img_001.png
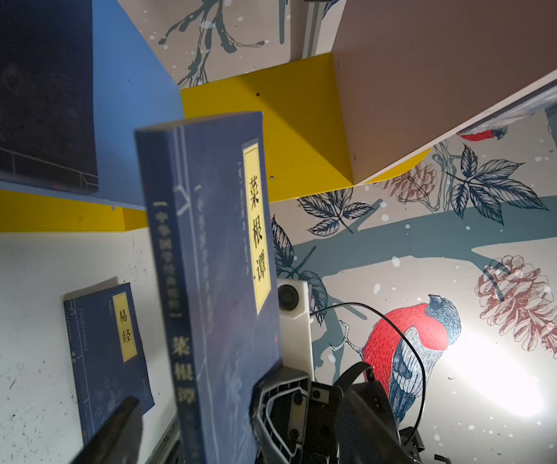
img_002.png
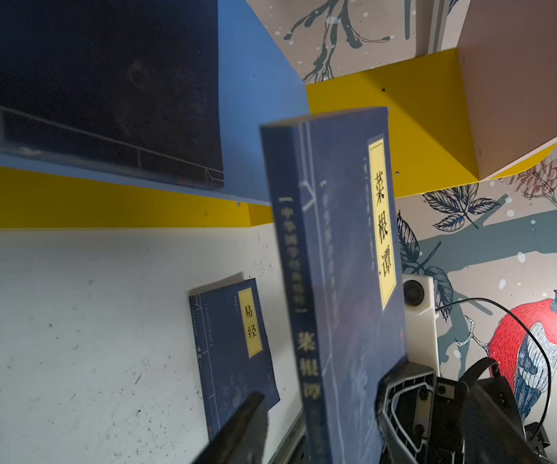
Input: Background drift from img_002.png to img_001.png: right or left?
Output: left
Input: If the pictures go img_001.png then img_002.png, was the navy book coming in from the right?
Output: no
